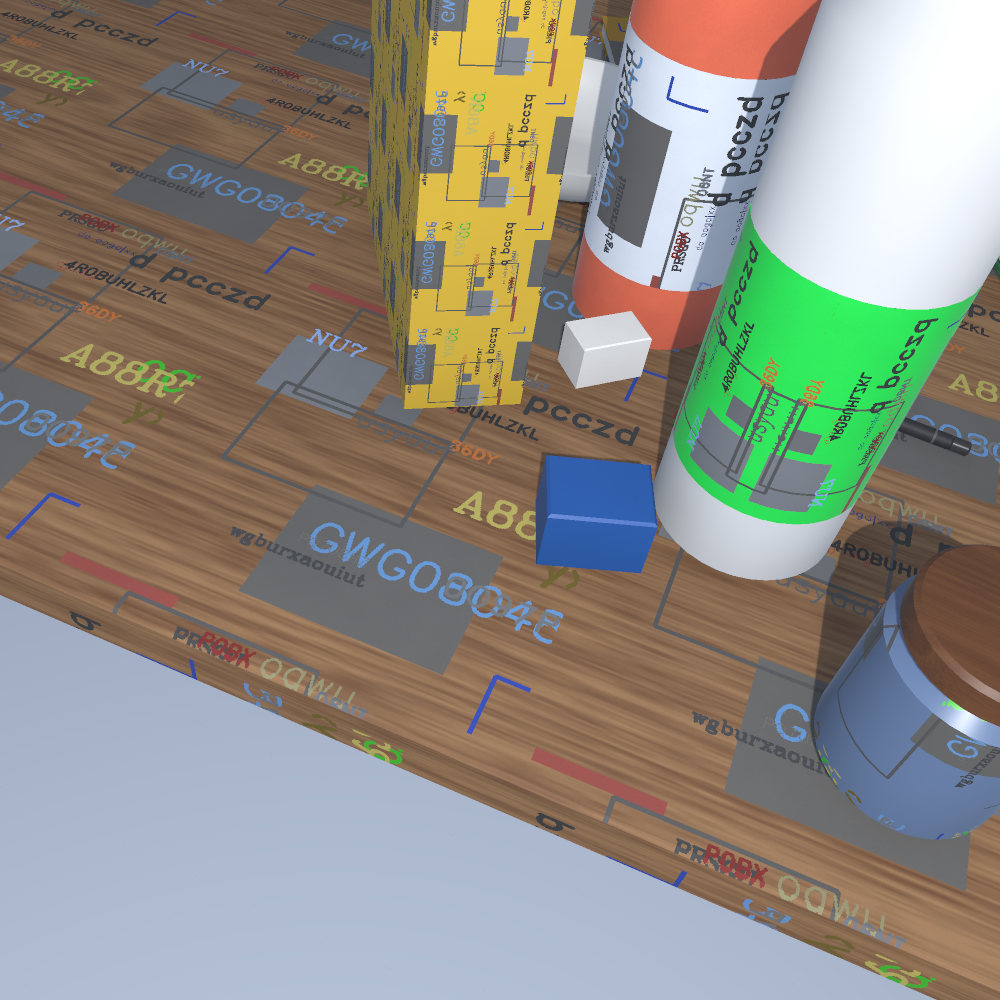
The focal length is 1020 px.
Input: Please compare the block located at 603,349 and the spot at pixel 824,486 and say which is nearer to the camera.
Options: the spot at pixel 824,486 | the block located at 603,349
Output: the spot at pixel 824,486
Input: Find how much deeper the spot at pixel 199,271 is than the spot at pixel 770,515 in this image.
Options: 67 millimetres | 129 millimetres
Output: 129 millimetres
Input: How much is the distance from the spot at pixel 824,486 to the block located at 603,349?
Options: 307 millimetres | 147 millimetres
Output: 147 millimetres
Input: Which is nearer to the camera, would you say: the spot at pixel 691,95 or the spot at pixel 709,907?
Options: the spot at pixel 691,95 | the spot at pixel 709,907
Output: the spot at pixel 691,95
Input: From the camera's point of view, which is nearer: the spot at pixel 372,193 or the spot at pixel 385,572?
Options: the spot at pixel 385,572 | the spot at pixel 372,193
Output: the spot at pixel 385,572
